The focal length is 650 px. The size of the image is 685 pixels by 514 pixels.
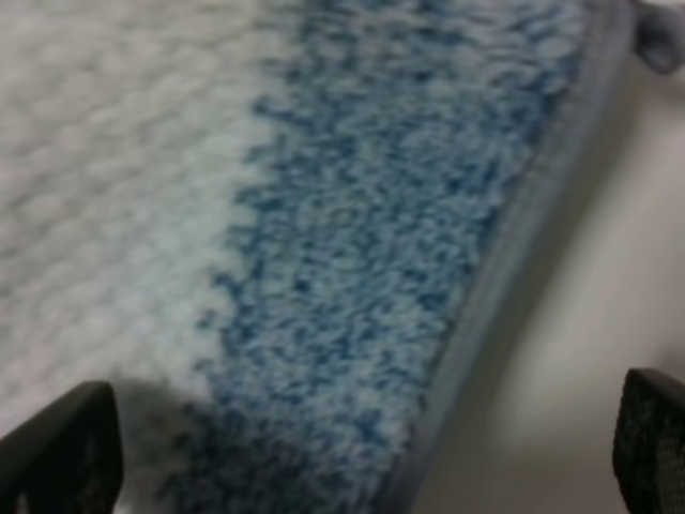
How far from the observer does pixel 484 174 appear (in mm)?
105

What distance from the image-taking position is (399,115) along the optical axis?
105mm

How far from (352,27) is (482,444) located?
101 mm

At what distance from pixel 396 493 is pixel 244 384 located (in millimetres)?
36

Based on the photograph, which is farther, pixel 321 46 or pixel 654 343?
pixel 654 343

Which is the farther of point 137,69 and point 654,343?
point 654,343

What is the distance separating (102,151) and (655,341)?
121 millimetres

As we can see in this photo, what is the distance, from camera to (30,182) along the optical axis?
0.11 metres

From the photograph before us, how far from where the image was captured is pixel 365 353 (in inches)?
4.58

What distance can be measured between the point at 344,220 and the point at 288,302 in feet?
0.06

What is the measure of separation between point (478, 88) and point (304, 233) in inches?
1.49

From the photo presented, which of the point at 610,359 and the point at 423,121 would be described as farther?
the point at 610,359

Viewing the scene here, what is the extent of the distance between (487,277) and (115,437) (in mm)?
68

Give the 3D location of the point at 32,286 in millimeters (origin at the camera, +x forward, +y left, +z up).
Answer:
(118, 56, -5)

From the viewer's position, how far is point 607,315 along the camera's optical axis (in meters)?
0.14

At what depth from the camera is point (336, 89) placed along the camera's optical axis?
10.5 cm

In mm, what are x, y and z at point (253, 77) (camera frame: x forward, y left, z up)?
(106, 15, 29)

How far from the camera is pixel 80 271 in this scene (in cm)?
11.8

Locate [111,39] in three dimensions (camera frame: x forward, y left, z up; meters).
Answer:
(0.107, 0.038, 0.035)

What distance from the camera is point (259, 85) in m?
0.11

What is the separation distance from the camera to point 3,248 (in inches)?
4.57
